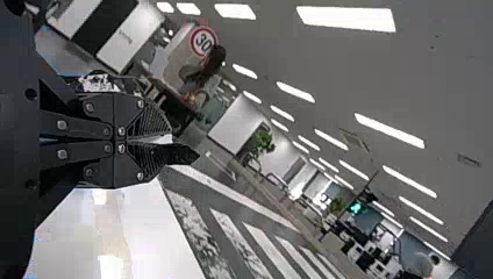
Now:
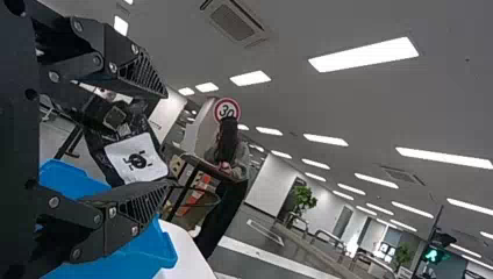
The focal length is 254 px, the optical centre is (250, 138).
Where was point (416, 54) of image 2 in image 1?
[394, 29]
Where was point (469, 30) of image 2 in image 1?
[442, 19]
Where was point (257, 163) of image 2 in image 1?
[227, 100]
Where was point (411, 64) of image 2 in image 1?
[386, 38]
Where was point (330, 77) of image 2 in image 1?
[314, 31]
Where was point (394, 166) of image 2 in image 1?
[349, 130]
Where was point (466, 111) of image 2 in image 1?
[419, 94]
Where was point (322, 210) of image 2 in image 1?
[278, 157]
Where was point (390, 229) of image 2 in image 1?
[332, 183]
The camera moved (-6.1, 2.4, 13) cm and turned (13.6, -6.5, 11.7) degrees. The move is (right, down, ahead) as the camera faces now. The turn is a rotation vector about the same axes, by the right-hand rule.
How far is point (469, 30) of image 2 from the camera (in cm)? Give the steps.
Same point in image 1: (442, 19)
Lens distortion: small
With the camera's turn undone = (442, 19) rotated by (-13.6, 6.5, -11.7) degrees = (446, 41)
Parallax in x = 446 − 469 = -23 px
Pixels from centre = 446 − 250 = 196 px
Depth = (focal length × move right − pixels from centre × move ahead) ÷ parallax = (254 × (-6.1) − 196 × 13) ÷ (-23) = (-1549.4 − 2548) ÷ (-23) = -4097.4 ÷ (-23) = 178.1 cm
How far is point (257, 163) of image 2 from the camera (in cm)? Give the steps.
Same point in image 1: (227, 100)
Lens distortion: small
With the camera's turn undone = (227, 100) rotated by (-13.6, 6.5, -11.7) degrees = (255, 163)
Parallax in x = 255 − 257 = -2 px, too small to triangulate
Estimated depth ≈ 652.5 cm
